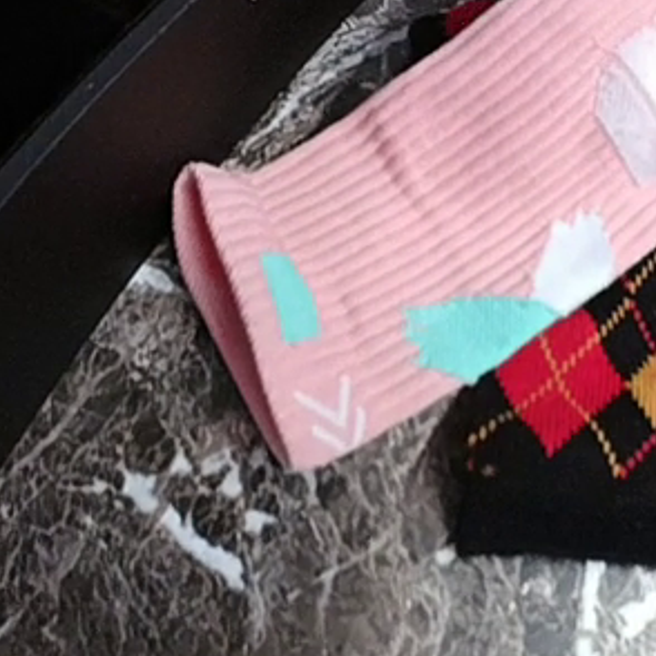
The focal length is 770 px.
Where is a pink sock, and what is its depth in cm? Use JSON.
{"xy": [369, 271], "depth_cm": 20.1}
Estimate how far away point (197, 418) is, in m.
0.18
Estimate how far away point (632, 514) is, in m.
0.18
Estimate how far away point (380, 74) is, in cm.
23.7
